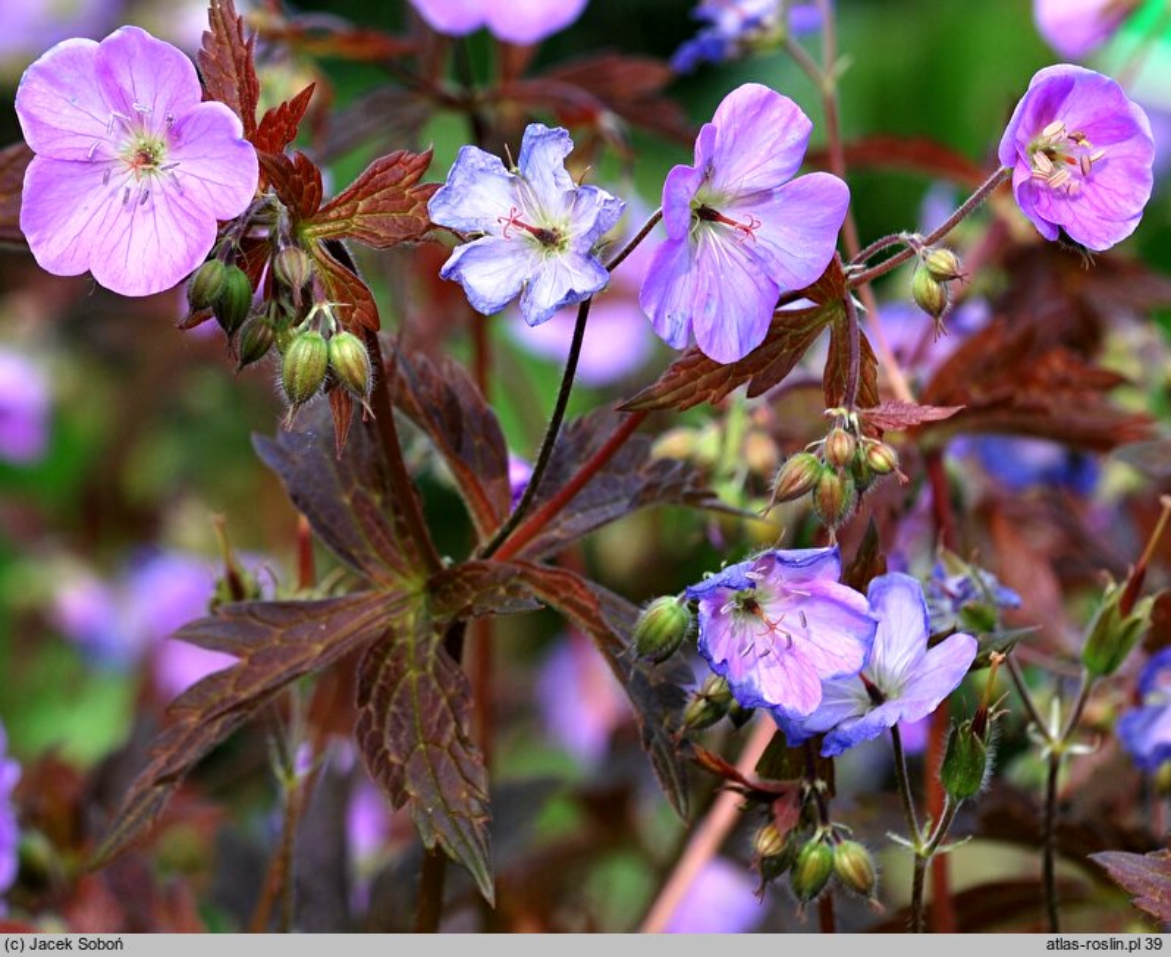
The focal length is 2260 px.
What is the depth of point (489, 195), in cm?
25.8
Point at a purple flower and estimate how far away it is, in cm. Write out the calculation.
Position in the image: (740, 228)
Opposite edges: (699, 345), (787, 99)
Span in pixels = √((787 − 699)² + (345 − 99)²) = 261 px
Physical span ≈ 3.0 cm
Distance = focal length × physical span / span in pixels = 2260 × 3.0 / 261 = 26.0 cm
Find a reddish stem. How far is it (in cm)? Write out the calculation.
Position in the image: (570, 489)
Opposite edges: (499, 559), (644, 413)
Span in pixels = √((644 − 499)² + (559 − 413)²) = 206 px
Physical span ≈ 2.6 cm
Distance = focal length × physical span / span in pixels = 2260 × 2.6 / 206 = 28.5 cm
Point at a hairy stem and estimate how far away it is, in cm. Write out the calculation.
Position in the image: (549, 435)
Opposite edges: (490, 555), (590, 300)
Span in pixels = √((590 − 490)² + (555 − 300)²) = 274 px
Physical span ≈ 3.3 cm
Distance = focal length × physical span / span in pixels = 2260 × 3.3 / 274 = 27.2 cm
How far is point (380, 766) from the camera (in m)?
0.273
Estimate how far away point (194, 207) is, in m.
0.252
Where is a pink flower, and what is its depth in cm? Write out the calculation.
Position in the image: (128, 162)
Opposite edges: (93, 41), (160, 291)
Span in pixels = √((160 − 93)² + (291 − 41)²) = 259 px
Physical span ≈ 2.9 cm
Distance = focal length × physical span / span in pixels = 2260 × 2.9 / 259 = 25.3 cm
